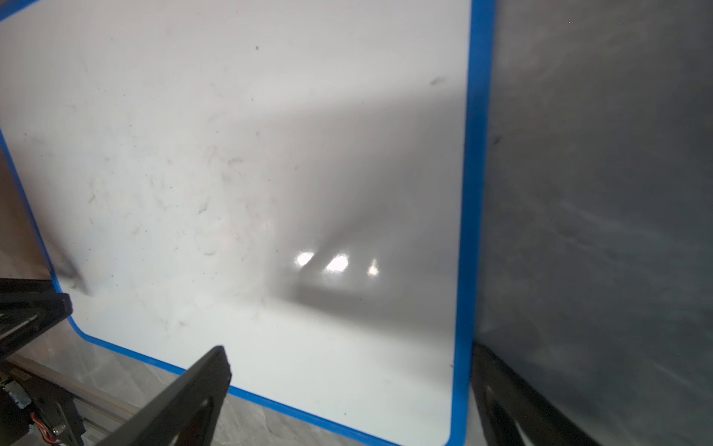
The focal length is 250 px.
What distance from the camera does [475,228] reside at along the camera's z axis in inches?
3.39

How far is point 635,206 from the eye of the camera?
0.070 m

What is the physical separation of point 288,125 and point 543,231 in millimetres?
96

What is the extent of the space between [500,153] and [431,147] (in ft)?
0.068

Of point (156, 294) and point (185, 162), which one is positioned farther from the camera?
point (156, 294)

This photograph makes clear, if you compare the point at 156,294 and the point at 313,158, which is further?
the point at 156,294

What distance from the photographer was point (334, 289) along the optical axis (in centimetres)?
11.3

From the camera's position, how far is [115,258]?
6.62 inches

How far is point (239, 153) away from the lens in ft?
0.364

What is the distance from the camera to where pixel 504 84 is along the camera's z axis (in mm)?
73

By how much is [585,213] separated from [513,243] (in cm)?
2.0

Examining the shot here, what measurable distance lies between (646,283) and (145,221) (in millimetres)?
221

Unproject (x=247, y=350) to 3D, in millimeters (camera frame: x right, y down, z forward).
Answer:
(-60, 71, 146)

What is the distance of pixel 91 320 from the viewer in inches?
8.14

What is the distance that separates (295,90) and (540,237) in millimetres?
97

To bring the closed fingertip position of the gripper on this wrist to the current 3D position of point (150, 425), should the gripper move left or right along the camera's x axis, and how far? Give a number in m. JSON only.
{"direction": "left", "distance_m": 0.050}

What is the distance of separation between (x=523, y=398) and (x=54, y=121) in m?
0.266

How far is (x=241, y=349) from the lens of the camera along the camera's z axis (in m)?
0.147

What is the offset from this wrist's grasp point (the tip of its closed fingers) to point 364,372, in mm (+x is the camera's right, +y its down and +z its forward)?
(6, 18, 24)

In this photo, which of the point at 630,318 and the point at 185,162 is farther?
the point at 185,162

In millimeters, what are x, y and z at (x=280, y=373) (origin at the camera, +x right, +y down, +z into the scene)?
(-39, 81, 141)

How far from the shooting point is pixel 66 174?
0.536 feet

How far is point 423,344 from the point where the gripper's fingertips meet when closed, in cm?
3.2

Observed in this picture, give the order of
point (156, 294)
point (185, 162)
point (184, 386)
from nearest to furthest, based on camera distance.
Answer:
point (184, 386), point (185, 162), point (156, 294)

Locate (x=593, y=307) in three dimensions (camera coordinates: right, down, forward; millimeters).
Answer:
(78, 27, 80)

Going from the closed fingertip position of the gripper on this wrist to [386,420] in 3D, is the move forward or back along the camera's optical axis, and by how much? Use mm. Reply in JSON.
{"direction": "forward", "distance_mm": 27}

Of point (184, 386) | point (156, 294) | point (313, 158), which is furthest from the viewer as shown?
point (156, 294)
